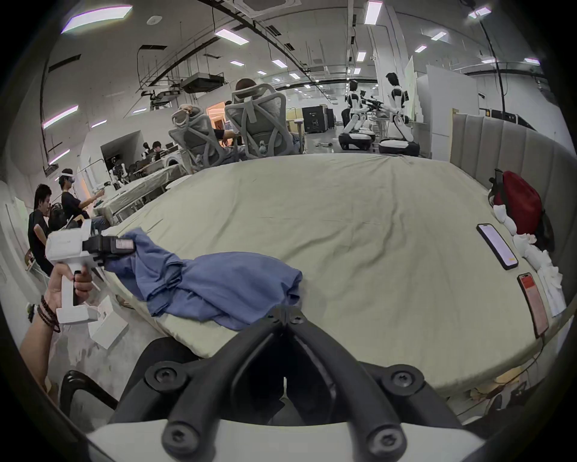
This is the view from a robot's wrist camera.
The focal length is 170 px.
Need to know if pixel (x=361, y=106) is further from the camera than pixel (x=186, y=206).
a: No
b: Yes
b: Yes
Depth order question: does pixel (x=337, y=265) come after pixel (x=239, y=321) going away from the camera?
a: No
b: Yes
b: Yes
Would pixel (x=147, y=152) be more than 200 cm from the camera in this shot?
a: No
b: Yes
b: Yes
